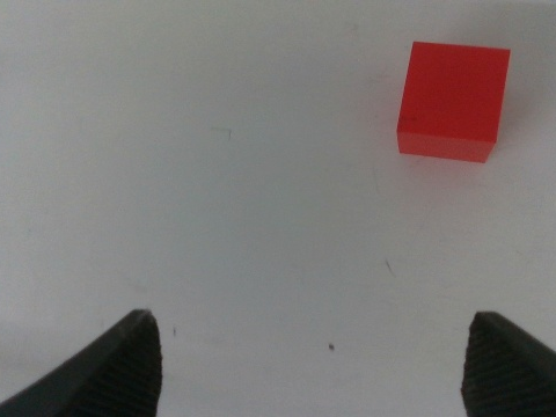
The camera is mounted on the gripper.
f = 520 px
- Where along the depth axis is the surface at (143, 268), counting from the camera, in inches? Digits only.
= 14.1
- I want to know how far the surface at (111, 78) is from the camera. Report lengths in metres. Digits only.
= 0.378
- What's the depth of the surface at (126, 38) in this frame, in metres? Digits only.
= 0.378
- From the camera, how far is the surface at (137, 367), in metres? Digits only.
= 0.103
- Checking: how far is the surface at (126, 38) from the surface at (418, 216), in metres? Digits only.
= 0.239
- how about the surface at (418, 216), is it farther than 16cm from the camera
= yes
